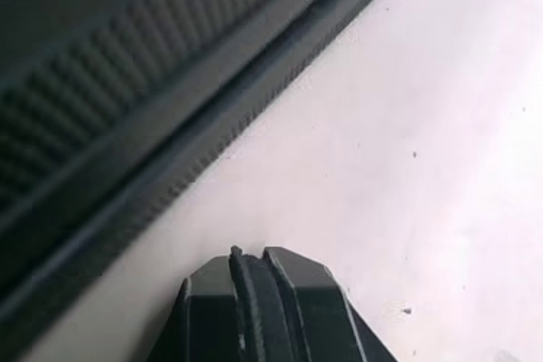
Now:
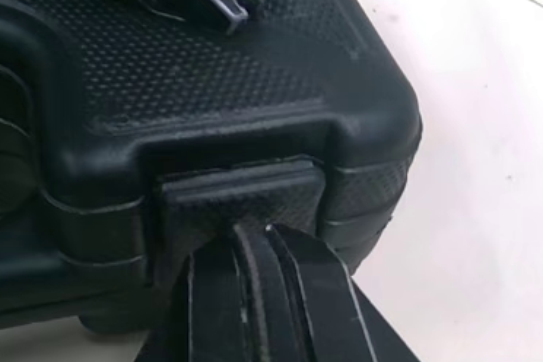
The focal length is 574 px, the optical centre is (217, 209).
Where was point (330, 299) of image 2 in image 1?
on the gripper
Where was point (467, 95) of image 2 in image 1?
out of view
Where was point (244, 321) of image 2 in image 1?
on the gripper
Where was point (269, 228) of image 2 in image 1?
on the gripper
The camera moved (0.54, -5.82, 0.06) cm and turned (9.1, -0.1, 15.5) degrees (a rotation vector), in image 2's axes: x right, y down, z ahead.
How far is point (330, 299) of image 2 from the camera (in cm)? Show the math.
In image 1: it moves with the camera, so can't triangulate
Depth ~ 6.7 cm
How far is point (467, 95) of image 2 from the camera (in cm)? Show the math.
In image 1: out of view, so can't triangulate
Depth ~ 18.0 cm
